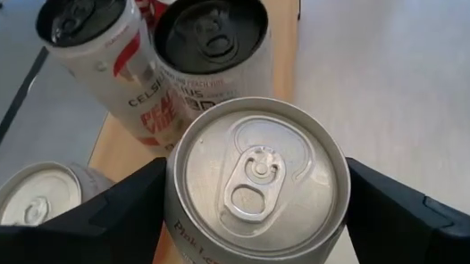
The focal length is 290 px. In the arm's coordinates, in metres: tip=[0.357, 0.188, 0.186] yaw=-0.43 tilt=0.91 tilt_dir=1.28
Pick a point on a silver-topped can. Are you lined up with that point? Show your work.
Silver-topped can: at (37, 206)
Going straight down, the gripper lands at: (239, 174)
Gap right in the picture ≈ -0.106 m
Gap up in the picture ≈ 0.000 m
Picture right, in the arm's axes = (cos(yaw), sin(yaw)) = (cos(-0.43), sin(-0.43)) = (0.909, -0.417)
Picture up, in the arm's axes = (-sin(yaw), cos(yaw)) = (0.417, 0.909)
Move = gap right × picture right + gap up × picture up = -0.106 × (0.909, -0.417) + 0.000 × (0.417, 0.909) = (-0.096, 0.044) m
New position = tip + move = (0.357, 0.188) + (-0.096, 0.044) = (0.261, 0.232) m
Length of the move = √((-0.096)² + 0.044²) = 0.106 m
Lined up (within 0.02 m)? 0.106 ≥ 0.02, so no
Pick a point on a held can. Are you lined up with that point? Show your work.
Held can: at (256, 175)
Going straight down, the gripper lands at: (239, 174)
Gap right in the picture ≈ 0.008 m
Gap up in the picture ≈ -0.007 m
Picture right, in the arm's axes = (cos(yaw), sin(yaw)) = (cos(-0.43), sin(-0.43)) = (0.909, -0.417)
Picture up, in the arm's axes = (-sin(yaw), cos(yaw)) = (0.417, 0.909)
Move = gap right × picture right + gap up × picture up = 0.008 × (0.909, -0.417) + (-0.007) × (0.417, 0.909) = (0.004, -0.010) m
New position = tip + move = (0.357, 0.188) + (0.004, -0.010) = (0.361, 0.178) m
Length of the move = √(0.004² + (-0.010)²) = 0.011 m
Lined up (within 0.02 m)? 0.011 < 0.02, so yes
